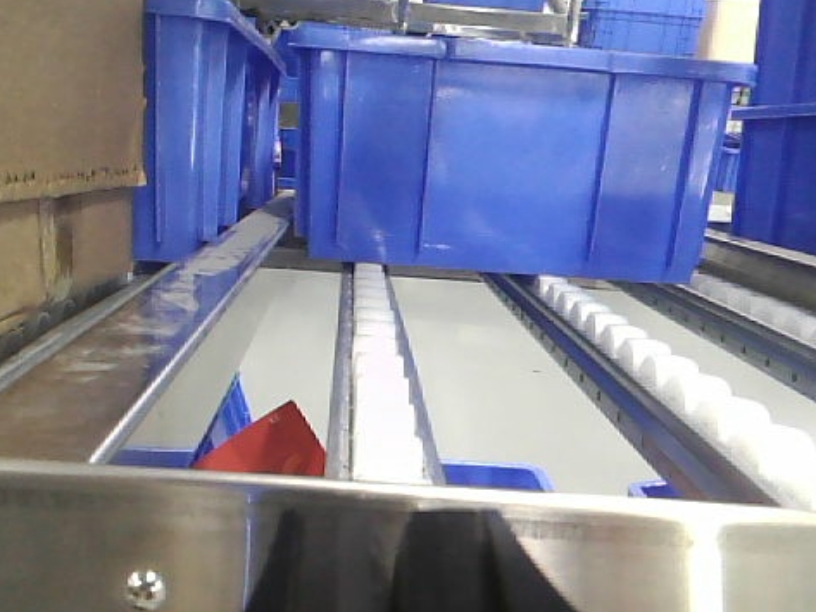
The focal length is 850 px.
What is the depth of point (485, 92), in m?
0.66
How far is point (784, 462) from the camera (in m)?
0.30
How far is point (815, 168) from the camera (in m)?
0.81
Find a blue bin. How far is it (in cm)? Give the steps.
Position in the image: (509, 157)
Edges: (302, 140), (711, 175)
Span in pixels = √((711 - 302)² + (175 - 140)²) = 410 px
Actual span ≈ 32.8 cm
Distance = focal length × actual span / span in pixels = 850 × 32.8 / 410 = 68.0 cm
